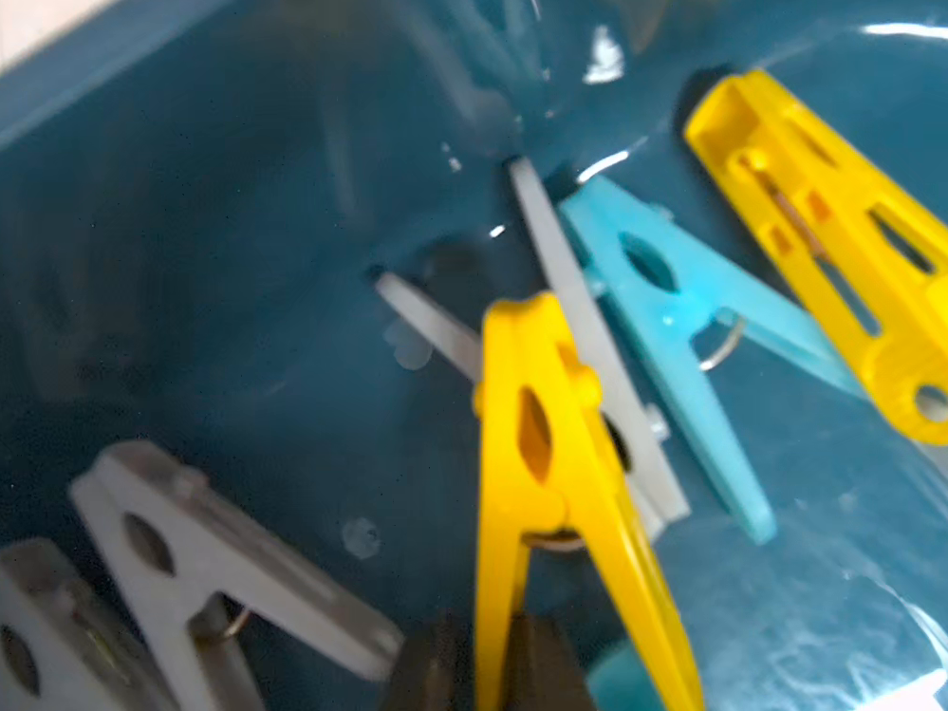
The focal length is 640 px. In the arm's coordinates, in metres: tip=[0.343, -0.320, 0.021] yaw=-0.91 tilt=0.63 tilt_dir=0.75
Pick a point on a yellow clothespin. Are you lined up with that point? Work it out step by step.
Yellow clothespin: at (551, 496)
Going straight down, the gripper lands at: (478, 651)
Gap right in the picture ≈ 0.011 m
Gap up in the picture ≈ 0.022 m
Picture right, in the arm's axes = (cos(yaw), sin(yaw)) = (cos(-0.91), sin(-0.91)) = (0.614, -0.790)
Picture up, in the arm's axes = (-sin(yaw), cos(yaw)) = (0.790, 0.614)
Move = gap right × picture right + gap up × picture up = 0.011 × (0.614, -0.790) + 0.022 × (0.790, 0.614) = (0.024, 0.005) m
Target = tip + move = (0.343, -0.320) + (0.024, 0.005) = (0.367, -0.315) m
Length of the move = √(0.024² + 0.005²) = 0.025 m
Lined up (within 0.02 m)? 0.025 ≥ 0.02, so no
